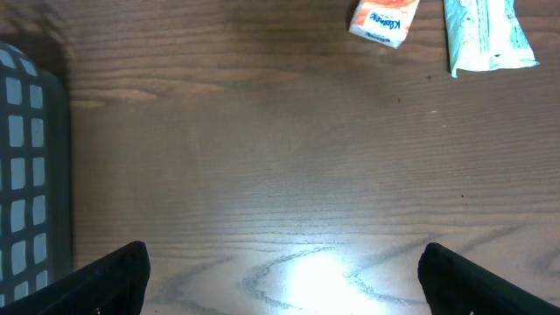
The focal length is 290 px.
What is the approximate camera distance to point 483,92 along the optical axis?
0.292m

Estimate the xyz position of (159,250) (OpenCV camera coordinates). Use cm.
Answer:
(-13.9, 10.4, 32.0)

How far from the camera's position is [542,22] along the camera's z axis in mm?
286

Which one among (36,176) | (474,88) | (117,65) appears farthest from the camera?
(117,65)

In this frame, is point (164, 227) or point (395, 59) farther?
point (164, 227)

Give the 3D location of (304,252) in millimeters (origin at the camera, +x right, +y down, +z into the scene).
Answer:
(24, 102, 310)

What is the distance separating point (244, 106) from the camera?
0.308m

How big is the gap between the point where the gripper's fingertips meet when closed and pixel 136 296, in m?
0.050

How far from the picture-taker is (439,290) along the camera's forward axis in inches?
3.29

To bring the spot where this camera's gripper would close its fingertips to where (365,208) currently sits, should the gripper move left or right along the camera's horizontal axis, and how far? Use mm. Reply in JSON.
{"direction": "right", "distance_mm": 90}

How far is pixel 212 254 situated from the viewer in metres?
0.316

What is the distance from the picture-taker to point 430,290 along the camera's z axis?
0.088m

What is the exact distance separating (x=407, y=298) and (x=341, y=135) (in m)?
0.190

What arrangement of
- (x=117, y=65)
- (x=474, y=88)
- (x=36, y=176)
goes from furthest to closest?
1. (x=117, y=65)
2. (x=474, y=88)
3. (x=36, y=176)

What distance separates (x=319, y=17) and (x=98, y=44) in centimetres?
24.8

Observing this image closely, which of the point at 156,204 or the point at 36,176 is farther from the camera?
the point at 156,204

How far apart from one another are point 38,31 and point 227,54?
0.723ft

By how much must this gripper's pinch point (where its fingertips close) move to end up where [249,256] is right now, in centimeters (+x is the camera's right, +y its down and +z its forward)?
(-3.5, 7.5, 21.9)

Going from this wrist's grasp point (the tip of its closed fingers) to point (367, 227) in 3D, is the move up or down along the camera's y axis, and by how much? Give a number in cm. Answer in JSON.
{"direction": "down", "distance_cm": 4.1}

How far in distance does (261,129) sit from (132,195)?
16.4 cm

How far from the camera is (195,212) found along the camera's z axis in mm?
316

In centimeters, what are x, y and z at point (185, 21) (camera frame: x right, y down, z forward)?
(-10.6, -15.0, 30.9)

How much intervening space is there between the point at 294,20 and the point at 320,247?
24.5 cm

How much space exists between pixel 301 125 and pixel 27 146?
0.257 meters

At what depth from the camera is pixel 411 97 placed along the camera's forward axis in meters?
0.297

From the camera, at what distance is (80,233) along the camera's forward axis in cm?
32.5

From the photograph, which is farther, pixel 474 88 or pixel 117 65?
pixel 117 65
